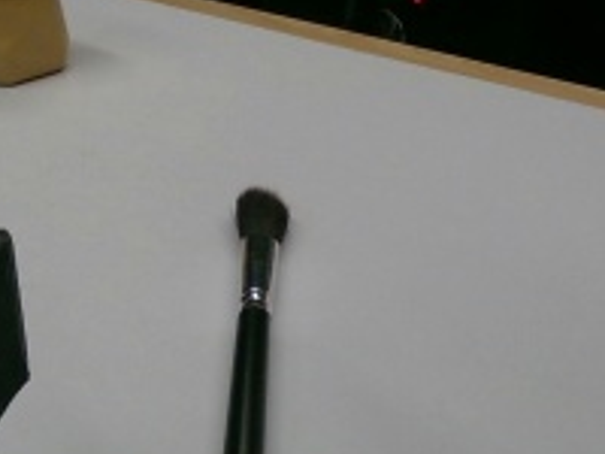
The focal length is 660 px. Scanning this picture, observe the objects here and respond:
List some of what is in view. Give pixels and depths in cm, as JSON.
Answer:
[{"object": "makeup brush", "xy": [249, 355], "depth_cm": 21.0}]

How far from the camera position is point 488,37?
182.4 cm

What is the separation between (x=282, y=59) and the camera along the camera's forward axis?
482 mm

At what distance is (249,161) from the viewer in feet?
1.13

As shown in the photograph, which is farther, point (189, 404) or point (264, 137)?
point (264, 137)

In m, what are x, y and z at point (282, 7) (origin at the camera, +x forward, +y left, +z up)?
(1.576, 0.048, 0.526)

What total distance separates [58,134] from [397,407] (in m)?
0.25

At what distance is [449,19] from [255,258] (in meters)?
1.89

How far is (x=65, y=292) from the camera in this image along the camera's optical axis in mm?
252

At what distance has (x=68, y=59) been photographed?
18.35 inches

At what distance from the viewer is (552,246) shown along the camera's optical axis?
0.29 metres

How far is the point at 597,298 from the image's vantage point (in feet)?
0.85

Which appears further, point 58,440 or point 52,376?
point 52,376

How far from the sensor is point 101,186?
320 mm

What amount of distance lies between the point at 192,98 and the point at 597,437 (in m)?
0.30

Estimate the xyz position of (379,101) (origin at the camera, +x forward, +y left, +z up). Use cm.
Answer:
(42.3, -4.9, 8.0)

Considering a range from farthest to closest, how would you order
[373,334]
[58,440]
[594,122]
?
[594,122] > [373,334] > [58,440]

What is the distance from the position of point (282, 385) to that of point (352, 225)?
0.10 meters
